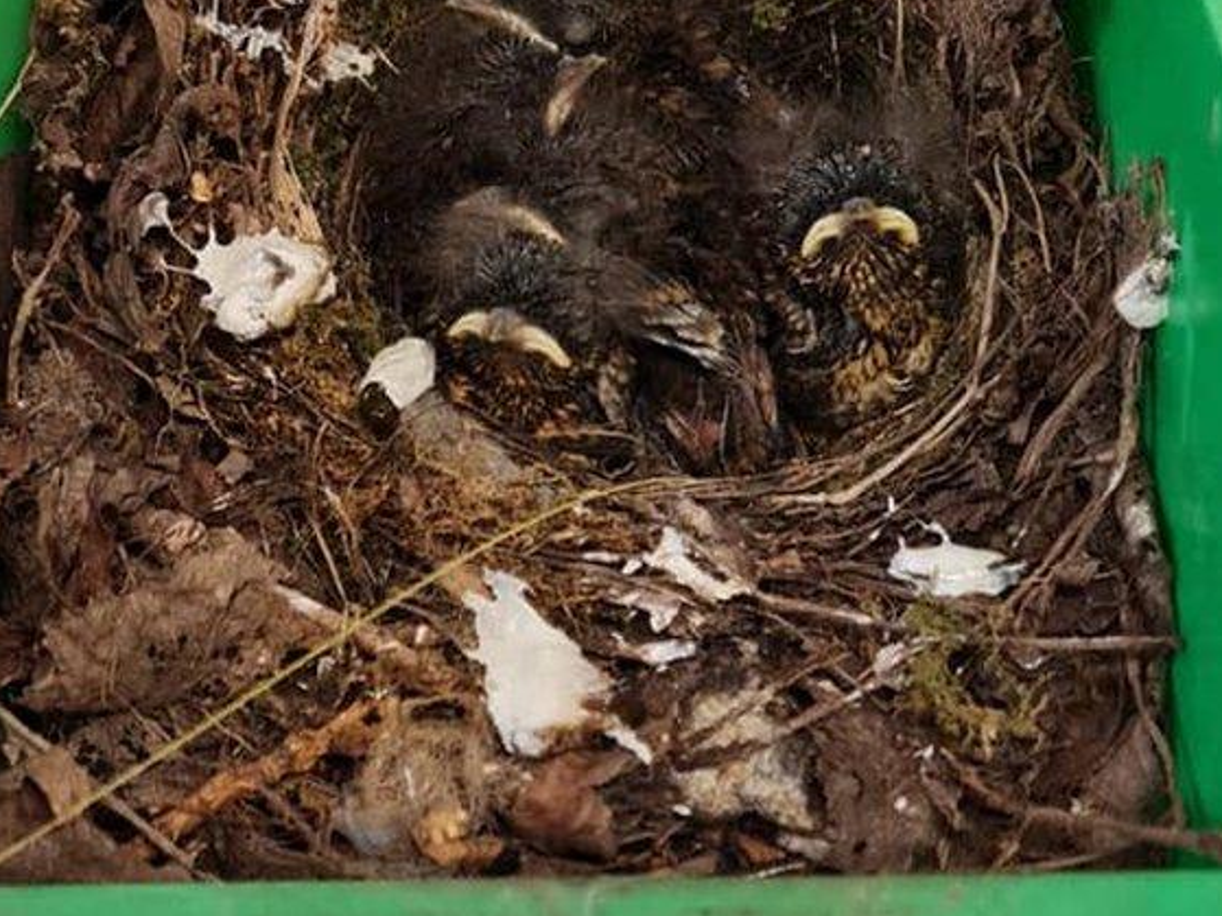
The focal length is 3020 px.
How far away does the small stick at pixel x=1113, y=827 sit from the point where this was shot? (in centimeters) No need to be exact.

Approx. 31 centimeters

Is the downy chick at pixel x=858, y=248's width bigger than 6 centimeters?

No

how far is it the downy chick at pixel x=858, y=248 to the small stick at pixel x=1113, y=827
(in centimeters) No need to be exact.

Approx. 9 centimeters

